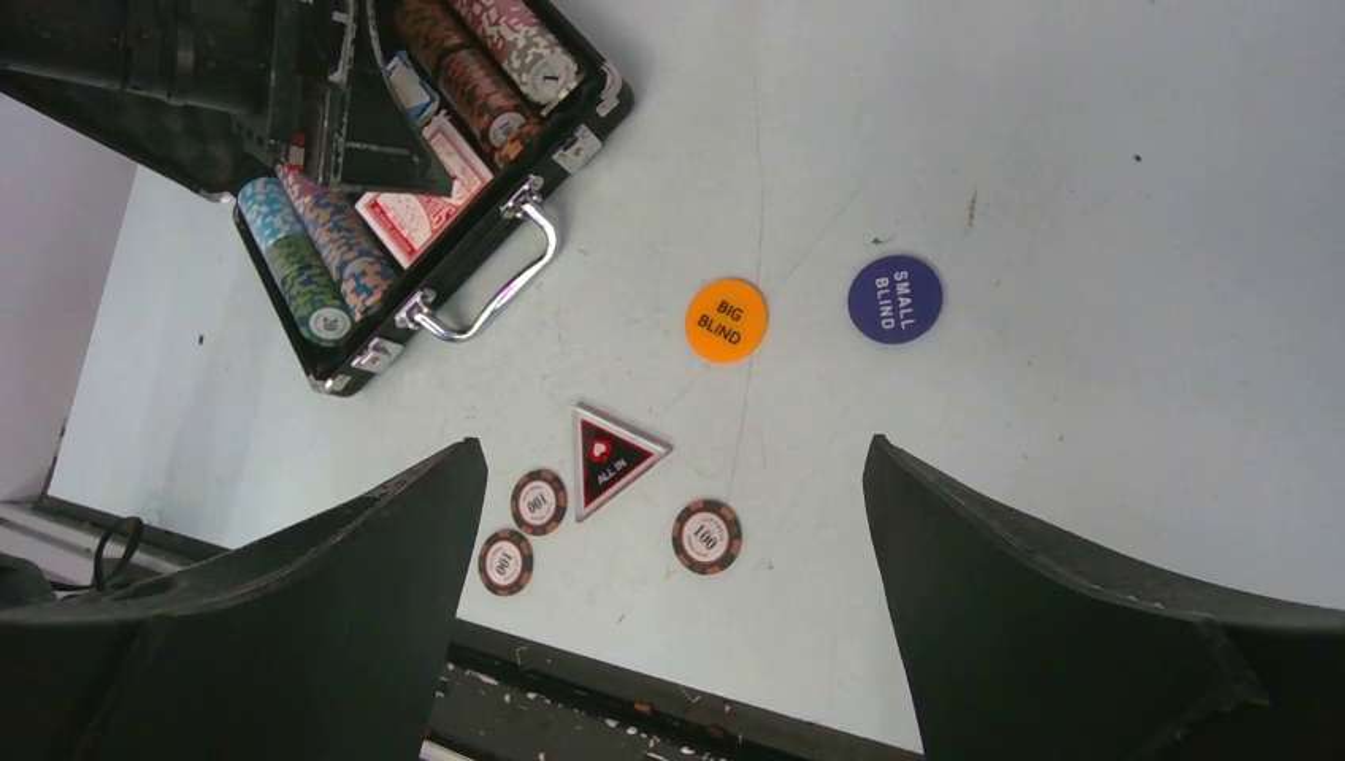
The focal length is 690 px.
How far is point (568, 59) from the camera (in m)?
0.430
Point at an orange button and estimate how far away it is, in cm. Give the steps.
Pixel: (725, 321)
Opposite edges: (725, 279), (725, 363)
Size in the image = 363 − 279 = 84 px
Actual size ≈ 5.0 cm
Depth = focal length × actual size / size in the image = 690 × 5.0 / 84 = 41.1 cm
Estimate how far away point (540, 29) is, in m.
0.438
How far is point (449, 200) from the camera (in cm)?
46.6
